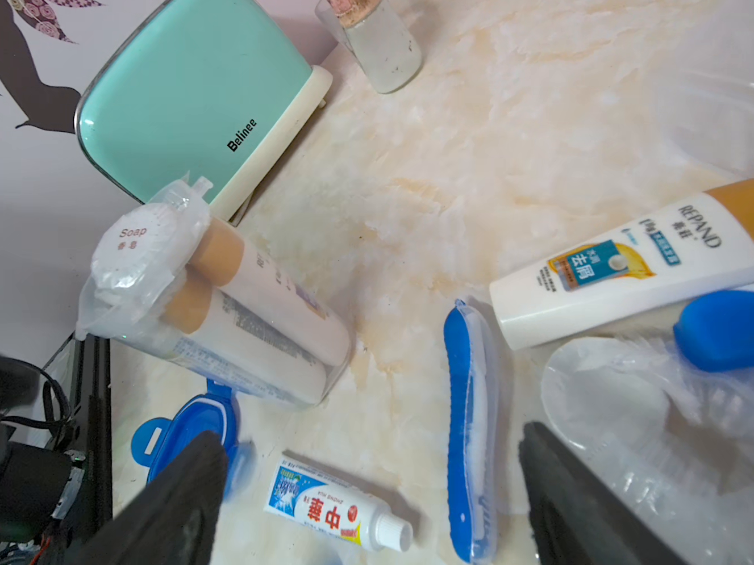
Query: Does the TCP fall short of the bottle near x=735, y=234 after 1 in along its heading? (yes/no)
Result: yes
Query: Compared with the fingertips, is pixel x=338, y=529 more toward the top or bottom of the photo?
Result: bottom
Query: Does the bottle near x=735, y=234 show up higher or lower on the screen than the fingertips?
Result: higher
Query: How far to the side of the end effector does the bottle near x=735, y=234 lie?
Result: 0.143 m right
